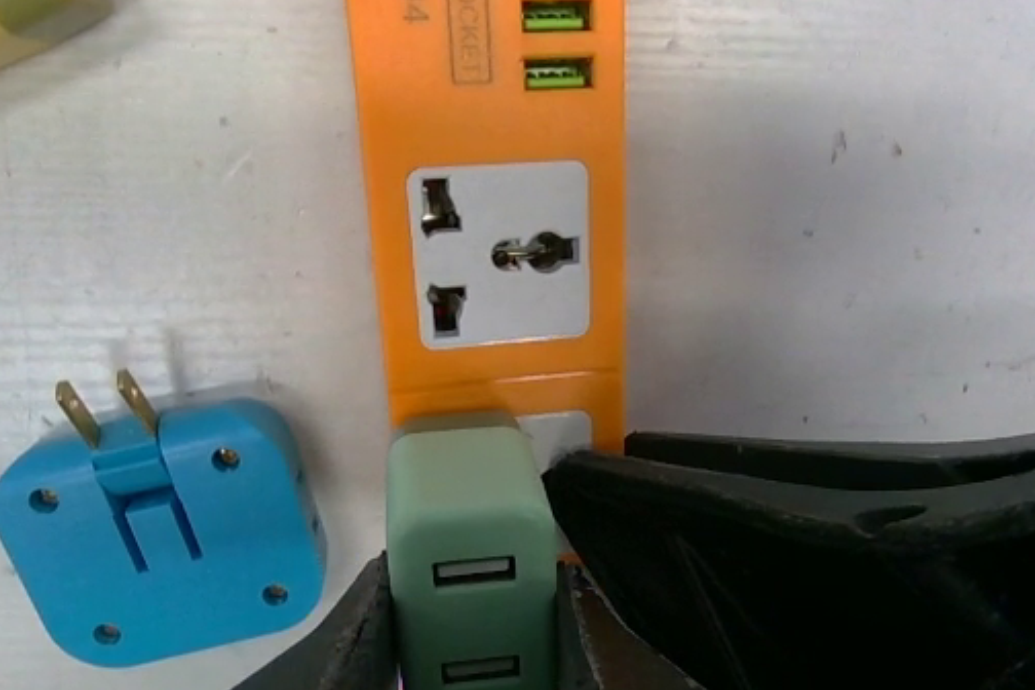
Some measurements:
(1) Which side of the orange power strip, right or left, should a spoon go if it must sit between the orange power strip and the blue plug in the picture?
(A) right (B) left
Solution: B
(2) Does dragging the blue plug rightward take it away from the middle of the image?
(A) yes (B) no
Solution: B
